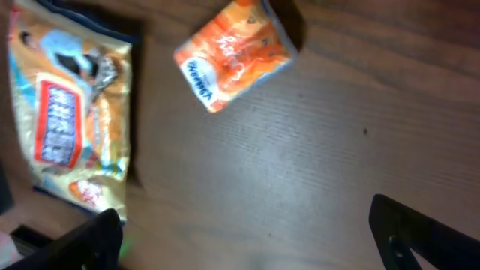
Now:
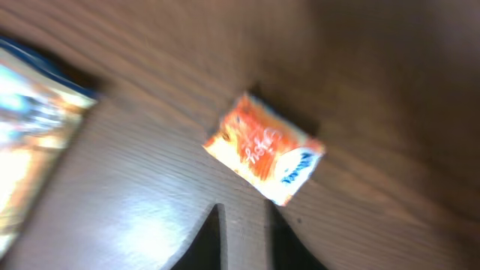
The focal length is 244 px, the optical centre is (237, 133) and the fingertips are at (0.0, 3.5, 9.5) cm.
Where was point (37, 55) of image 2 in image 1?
[83, 13]
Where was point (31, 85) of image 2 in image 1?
[84, 43]
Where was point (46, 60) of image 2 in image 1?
[89, 15]
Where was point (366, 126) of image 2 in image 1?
out of view
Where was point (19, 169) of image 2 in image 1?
[105, 114]
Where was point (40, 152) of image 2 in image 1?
[113, 98]
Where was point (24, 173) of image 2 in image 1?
[110, 116]
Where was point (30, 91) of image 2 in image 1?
[85, 49]
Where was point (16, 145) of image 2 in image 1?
[95, 97]
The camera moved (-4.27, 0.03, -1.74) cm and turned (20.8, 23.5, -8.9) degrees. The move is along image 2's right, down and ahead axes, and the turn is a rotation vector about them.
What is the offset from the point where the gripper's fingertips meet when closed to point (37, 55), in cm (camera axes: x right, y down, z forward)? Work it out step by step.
In image 1: (83, 13)
Lens distortion: small
Without the rotation = (83, 13) rotated by (-20.8, -23.5, 8.9) degrees = (-49, 49)
Parallax in x = -49 - 37 = -86 px
Pixels from centre = -49 - 237 = -286 px
Depth = (focal length * move right - pixels from centre * move ahead) / parallax = (244 * (-4.27) - (-286) * (-1.74)) / (-86) = (-1041.88 - 497.64) / (-86) = -1539.52 / (-86) = 17.9 cm
Right of the camera: about -14.9 cm
Down from the camera: about -5.9 cm
From the fingertips = (right, down, depth) - fingertips = (-14.9, -5.9, 17.9) - (0.0, 3.5, 9.5) = (-14.9, -9.4, 8.4) cm
Would closing now pinch that exact spot? no
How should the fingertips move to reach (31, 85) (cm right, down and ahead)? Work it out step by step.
In image 1: (84, 43)
Lens distortion: small
Without the rotation = (84, 43) rotated by (-20.8, -23.5, 8.9) degrees = (-68, 80)
Parallax in x = -68 - 31 = -99 px
Pixels from centre = -68 - 237 = -305 px
Depth = (focal length * move right - pixels from centre * move ahead) / parallax = (244 * (-4.27) - (-305) * (-1.74)) / (-99) = (-1041.88 - 530.7) / (-99) = -1572.58 / (-99) = 15.9 cm
Right of the camera: about -13.6 cm
Down from the camera: about -3.2 cm
From the fingertips = (right, down, depth) - fingertips = (-13.6, -3.2, 15.9) - (0.0, 3.5, 9.5) = (-13.6, -6.7, 6.4) cm
Would closing now pinch that exact spot? no
